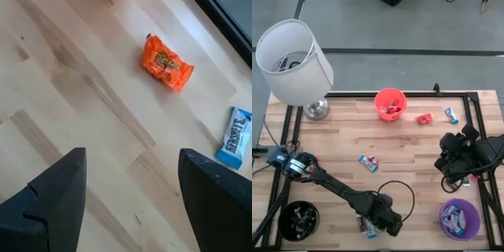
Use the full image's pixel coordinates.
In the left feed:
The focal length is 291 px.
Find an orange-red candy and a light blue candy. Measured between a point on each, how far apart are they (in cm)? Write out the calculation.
Orange-red candy: at (167, 62), depth ≈ 38.5 cm
Light blue candy: at (236, 137), depth ≈ 39.0 cm
Gap in the image plane ≈ 13.6 cm
Depth gap = 39.0 - 38.5 = 0.5 cm
Distance = √(gap in the image plane² + depth gap²) = √(13.6² + 0.5²) = 13.6 cm
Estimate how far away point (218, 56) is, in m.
0.439
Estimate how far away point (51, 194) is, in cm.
7.1
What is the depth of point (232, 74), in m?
0.439
